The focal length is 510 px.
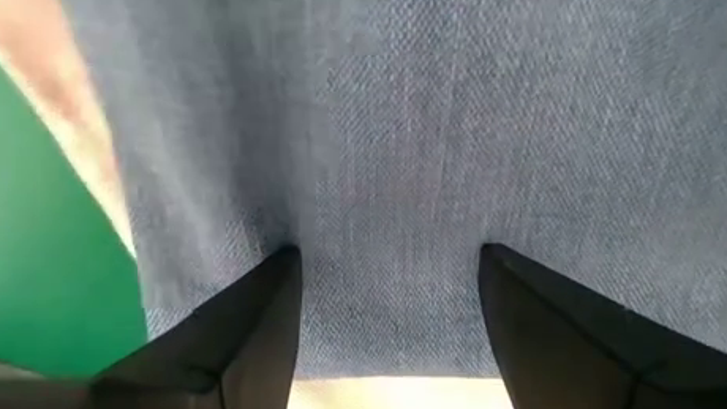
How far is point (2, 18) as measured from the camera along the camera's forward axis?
0.082m

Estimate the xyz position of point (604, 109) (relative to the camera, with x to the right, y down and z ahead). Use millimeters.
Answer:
(43, -17, 94)

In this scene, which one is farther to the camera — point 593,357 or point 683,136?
point 683,136

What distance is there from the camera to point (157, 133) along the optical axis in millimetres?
95

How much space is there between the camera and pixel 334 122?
0.310ft

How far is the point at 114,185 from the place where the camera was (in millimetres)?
104

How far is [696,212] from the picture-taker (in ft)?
0.344

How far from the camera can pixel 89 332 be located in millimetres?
135

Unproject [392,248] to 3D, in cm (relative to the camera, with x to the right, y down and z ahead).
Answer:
(0.6, 0.9, 11.0)

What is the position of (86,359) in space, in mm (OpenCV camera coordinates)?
(-80, 44, 142)

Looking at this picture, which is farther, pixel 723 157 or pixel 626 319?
pixel 723 157

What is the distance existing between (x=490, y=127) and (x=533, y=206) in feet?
0.068

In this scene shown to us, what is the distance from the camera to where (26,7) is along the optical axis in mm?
81

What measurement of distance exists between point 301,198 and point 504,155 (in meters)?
0.041

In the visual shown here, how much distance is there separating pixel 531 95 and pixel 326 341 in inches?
2.86

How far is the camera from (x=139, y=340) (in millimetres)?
137

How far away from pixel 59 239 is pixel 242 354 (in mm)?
76

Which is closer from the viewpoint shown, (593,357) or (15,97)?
(593,357)

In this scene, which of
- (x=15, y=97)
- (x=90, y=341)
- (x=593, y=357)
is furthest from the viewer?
(x=90, y=341)

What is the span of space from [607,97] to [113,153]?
9.4 centimetres

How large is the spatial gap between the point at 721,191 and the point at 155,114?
11.0 cm

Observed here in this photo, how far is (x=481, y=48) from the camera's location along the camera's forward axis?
0.086 meters

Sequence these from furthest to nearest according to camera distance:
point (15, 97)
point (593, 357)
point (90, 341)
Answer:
point (90, 341), point (15, 97), point (593, 357)
